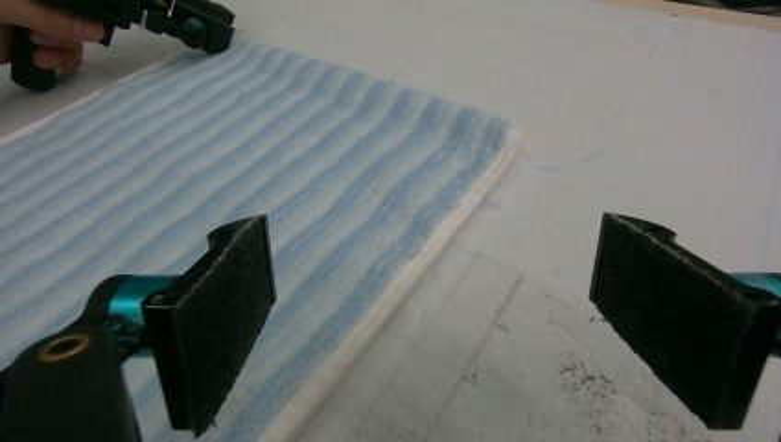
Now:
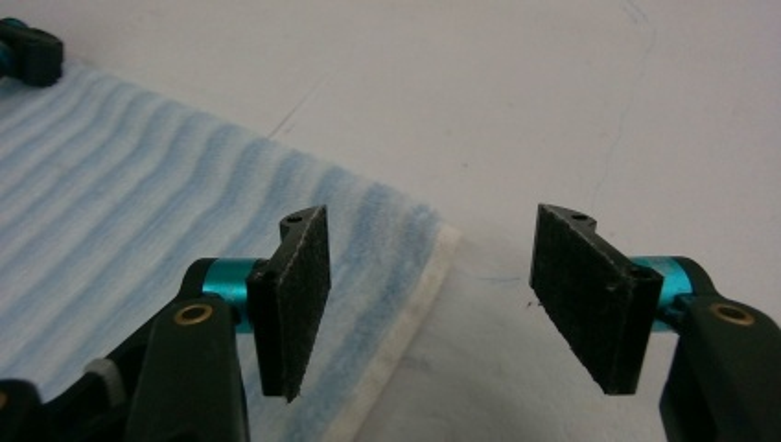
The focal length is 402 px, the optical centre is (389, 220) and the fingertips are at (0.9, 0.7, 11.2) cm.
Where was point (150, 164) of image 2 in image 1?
[303, 93]
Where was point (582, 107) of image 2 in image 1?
[603, 81]
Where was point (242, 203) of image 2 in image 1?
[372, 115]
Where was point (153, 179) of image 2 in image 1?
[307, 101]
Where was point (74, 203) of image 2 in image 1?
[252, 111]
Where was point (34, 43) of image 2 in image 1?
[218, 25]
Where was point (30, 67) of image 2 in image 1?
[212, 40]
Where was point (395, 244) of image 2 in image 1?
[480, 138]
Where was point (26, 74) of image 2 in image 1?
[209, 44]
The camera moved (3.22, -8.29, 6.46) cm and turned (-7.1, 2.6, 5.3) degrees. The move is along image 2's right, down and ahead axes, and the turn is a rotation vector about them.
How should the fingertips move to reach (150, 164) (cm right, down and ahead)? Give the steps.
Same point in image 1: (303, 93)
Lens distortion: small
With the camera's turn undone = (303, 93) rotated by (7.1, -2.6, -5.3) degrees = (265, 44)
Disparity in y = 44 − 164 = -120 px
Pixels from centre = 44 − 220 = -176 px
Depth = (focal length × move down − pixels from centre × move ahead) ÷ disparity = (402 × (-8.29) − (-176) × 6.46) ÷ (-120) = (-3332.58 − (-1136.96)) ÷ (-120) = -2195.62 ÷ (-120) = 18.3 cm
Right of the camera ≈ -11.1 cm
Down from the camera ≈ -2.5 cm
Offset = (right, down, depth) − fingertips = (-11.1, -2.5, 18.3) − (0.9, 0.7, 11.2) = (-12.0, -3.2, 7.1) cm
Between the fingers? no
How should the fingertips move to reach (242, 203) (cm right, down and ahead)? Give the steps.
Same point in image 1: (372, 115)
Lens distortion: small
With the camera's turn undone = (372, 115) rotated by (7.1, -2.6, -5.3) degrees = (340, 62)
Disparity in y = 62 − 203 = -141 px
Pixels from centre = 62 − 220 = -158 px
Depth = (focal length × move down − pixels from centre × move ahead) ÷ disparity = (402 × (-8.29) − (-158) × 6.46) ÷ (-141) = (-3332.58 − (-1020.68)) ÷ (-141) = -2311.9 ÷ (-141) = 16.4 cm
Right of the camera = (x − centre x) × depth ÷ focal length = (242 − 389) × 16.4 ÷ 402 = -6.0 cm
Down from the camera = (y − centre y) × depth ÷ focal length = (203 − 220) × 16.4 ÷ 402 = -0.7 cm
Offset = (right, down, depth) − fingertips = (-6.0, -0.7, 16.4) − (0.9, 0.7, 11.2) = (-6.9, -1.4, 5.2) cm
Between the fingers? no
